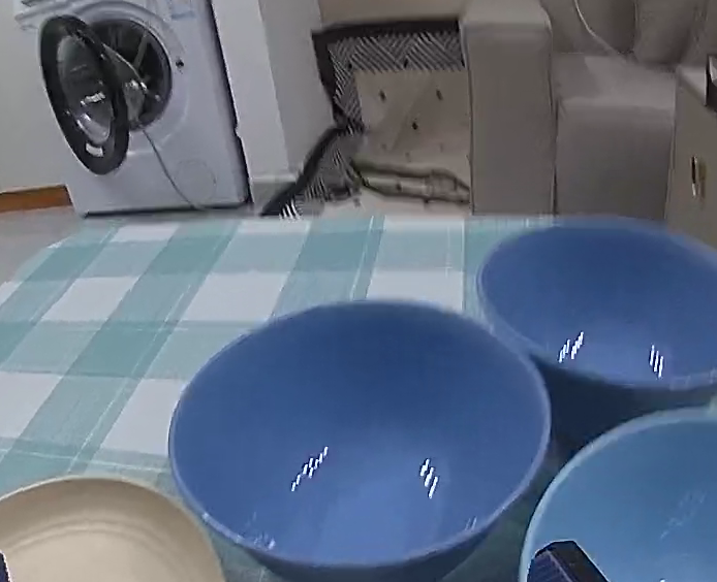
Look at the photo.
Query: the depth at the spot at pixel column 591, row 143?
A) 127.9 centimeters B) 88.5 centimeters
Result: A)
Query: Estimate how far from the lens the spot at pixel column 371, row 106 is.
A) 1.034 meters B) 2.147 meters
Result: B)
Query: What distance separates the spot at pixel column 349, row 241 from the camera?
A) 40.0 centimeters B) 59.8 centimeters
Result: B)
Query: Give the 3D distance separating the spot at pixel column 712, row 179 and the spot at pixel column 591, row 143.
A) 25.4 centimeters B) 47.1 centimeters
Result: B)
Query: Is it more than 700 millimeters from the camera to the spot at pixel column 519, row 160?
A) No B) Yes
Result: B)
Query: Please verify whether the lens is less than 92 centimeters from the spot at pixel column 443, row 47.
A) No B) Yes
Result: A)
